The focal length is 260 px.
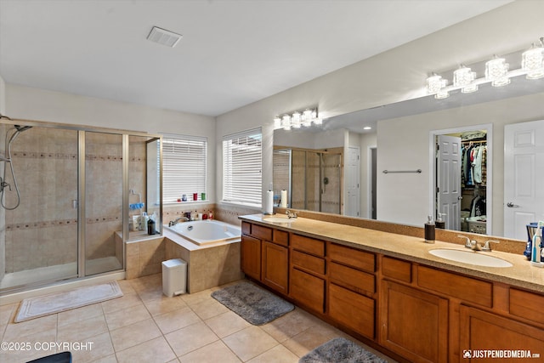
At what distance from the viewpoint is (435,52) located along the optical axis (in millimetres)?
2143

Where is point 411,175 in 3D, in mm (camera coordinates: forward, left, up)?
(2307, -1225, 52)

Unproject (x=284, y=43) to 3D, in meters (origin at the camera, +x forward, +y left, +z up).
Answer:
(2.35, -0.11, 1.23)

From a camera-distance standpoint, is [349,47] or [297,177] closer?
[349,47]

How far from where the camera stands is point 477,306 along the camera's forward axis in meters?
1.47

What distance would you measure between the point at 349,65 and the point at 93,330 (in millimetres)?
3527

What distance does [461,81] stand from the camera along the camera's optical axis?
196cm

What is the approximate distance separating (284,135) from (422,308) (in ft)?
8.21

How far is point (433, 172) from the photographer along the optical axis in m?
2.17

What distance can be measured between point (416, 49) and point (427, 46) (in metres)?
0.09

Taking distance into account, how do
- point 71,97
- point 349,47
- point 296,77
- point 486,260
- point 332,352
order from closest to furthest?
point 486,260
point 332,352
point 349,47
point 296,77
point 71,97

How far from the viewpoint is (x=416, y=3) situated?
1806 millimetres

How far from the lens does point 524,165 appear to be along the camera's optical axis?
1.74 metres

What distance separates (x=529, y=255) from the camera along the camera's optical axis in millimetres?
1625

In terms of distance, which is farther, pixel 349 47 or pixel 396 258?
pixel 349 47

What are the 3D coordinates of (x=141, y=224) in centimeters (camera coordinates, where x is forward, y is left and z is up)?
(385, 191, -63)

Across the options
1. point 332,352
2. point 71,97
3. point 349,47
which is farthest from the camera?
point 71,97

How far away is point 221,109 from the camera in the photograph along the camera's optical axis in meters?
4.53

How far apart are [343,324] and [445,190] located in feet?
4.50

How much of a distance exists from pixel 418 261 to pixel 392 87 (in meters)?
1.57

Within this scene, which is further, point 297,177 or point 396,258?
point 297,177

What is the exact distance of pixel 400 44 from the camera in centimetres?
234

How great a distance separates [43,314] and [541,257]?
4046 millimetres
